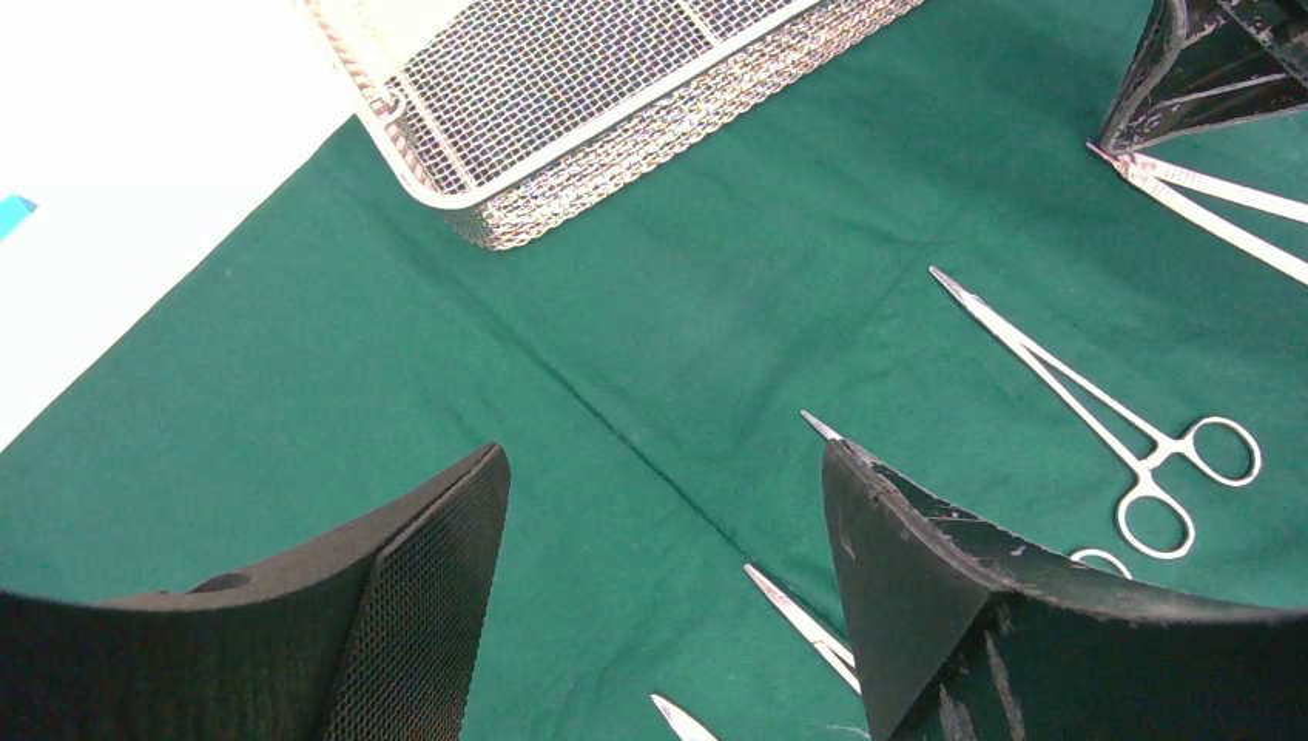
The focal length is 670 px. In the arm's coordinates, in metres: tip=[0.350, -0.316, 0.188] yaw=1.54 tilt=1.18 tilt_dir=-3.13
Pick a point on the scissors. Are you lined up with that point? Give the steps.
Scissors: pixel (1169, 446)
Spot straight below the gripper: (706, 522)
Offset right in the picture ≈ 0.206 m
Offset up in the picture ≈ 0.030 m
Picture right, in the arm's axes = (cos(yaw), sin(yaw)) = (cos(1.54), sin(1.54)) = (0.031, 1.000)
Picture up, in the arm's axes = (-sin(yaw), cos(yaw)) = (-1.000, 0.031)
Move = offset right × picture right + offset up × picture up = 0.206 × (0.031, 1.000) + 0.030 × (-1.000, 0.031) = (-0.024, 0.207) m
New position = tip + move = (0.350, -0.316) + (-0.024, 0.207) = (0.326, -0.109) m
Distance to move = √((-0.024)² + 0.207²) = 0.208 m
Lined up (within 0.02 m)? 0.208 ≥ 0.02, so no
